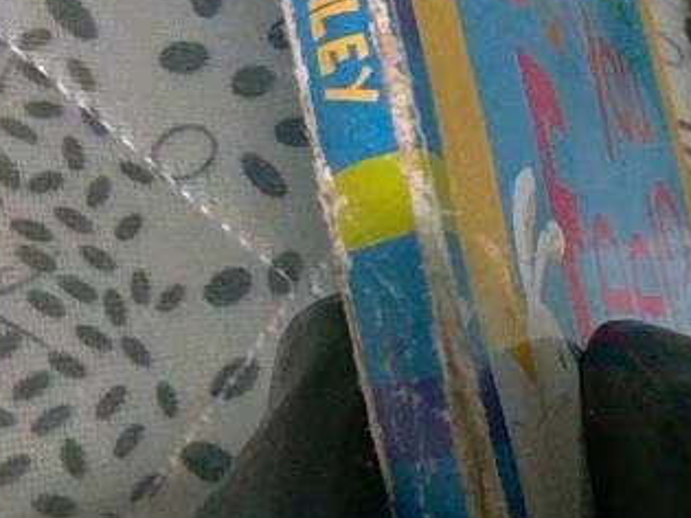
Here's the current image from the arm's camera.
Depth reading at the point at <301, 42> (inches)?
2.9
From where this photo was taken, how far away is the book at <477, 211> (inches)?
3.2
What depth would a depth sensor at the camera report for the point at <382, 80> (inches)?
2.9
please estimate depth for the point at <428, 424>
Answer in inches.
2.7
Tell me: the point at <639, 132> or the point at <51, 420>, which is nearer the camera?
point at <51, 420>
